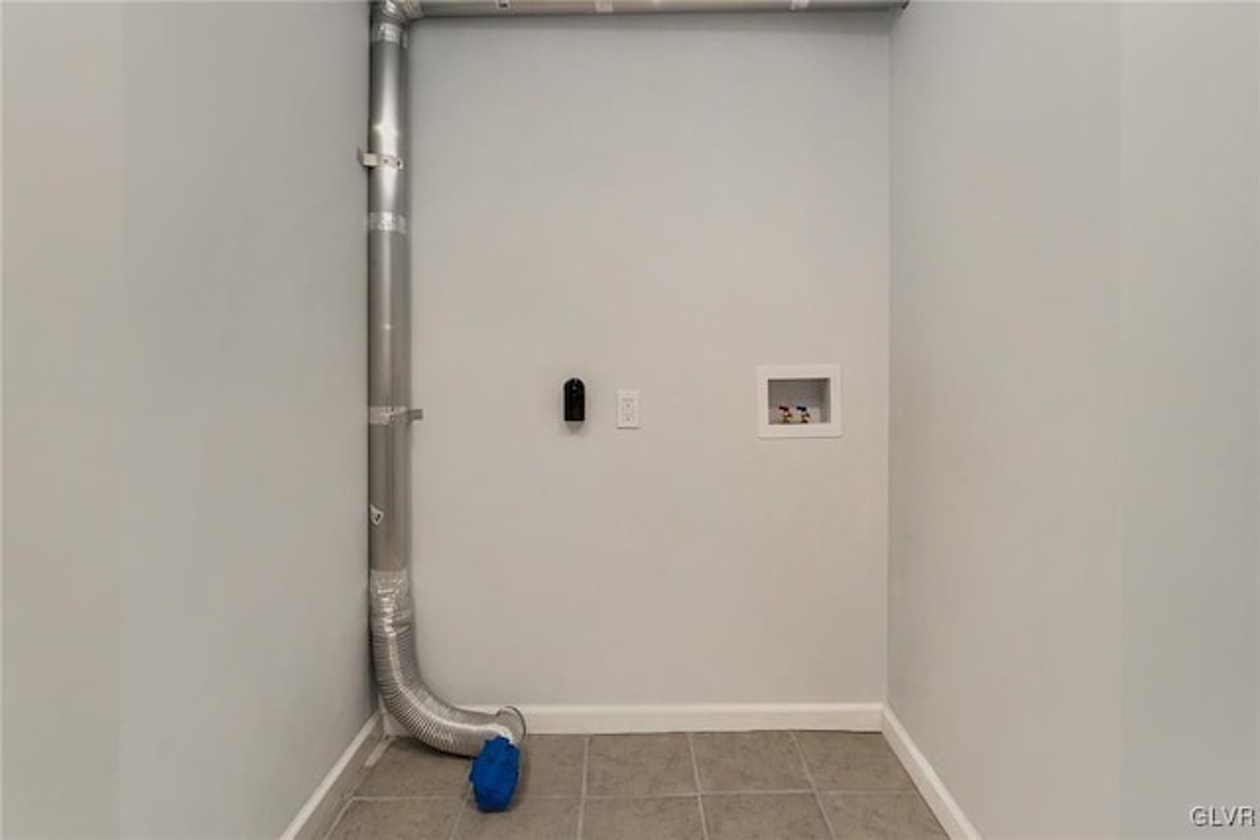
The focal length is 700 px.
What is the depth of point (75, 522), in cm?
113.3
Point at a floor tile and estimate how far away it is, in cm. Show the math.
Pixel: (749, 762)
Edges: (695, 756), (804, 768)
Span in the image = √((804 - 695)² + (768 - 756)²) = 110 px
Physical span ≈ 29.7 cm
Distance from the camera = focal length · physical span / span in the image = 700 · 29.7 / 110 = 189.0 cm
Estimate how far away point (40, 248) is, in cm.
111.2
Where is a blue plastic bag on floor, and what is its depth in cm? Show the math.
Pixel: (495, 774)
Edges: (489, 809), (501, 736)
Span in the image = √((501 - 489)² + (809 - 736)²) = 74 px
Physical span ≈ 18.1 cm
Distance from the camera = focal length · physical span / span in the image = 700 · 18.1 / 74 = 171.2 cm
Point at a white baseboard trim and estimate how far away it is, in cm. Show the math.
Pixel: (693, 719)
Edges: (386, 722), (882, 715)
Span in the image = √((882 - 386)² + (722 - 715)²) = 496 px
Physical span ≈ 144.7 cm
Distance from the camera = focal length · physical span / span in the image = 700 · 144.7 / 496 = 204.2 cm
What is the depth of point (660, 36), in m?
2.025
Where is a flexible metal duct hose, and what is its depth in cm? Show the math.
Pixel: (412, 687)
Edges: (373, 573), (475, 754)
Span in the image = √((475 - 373)² + (754 - 573)²) = 208 px
Physical span ≈ 57.1 cm
Distance from the camera = focal length · physical span / span in the image = 700 · 57.1 / 208 = 192.2 cm
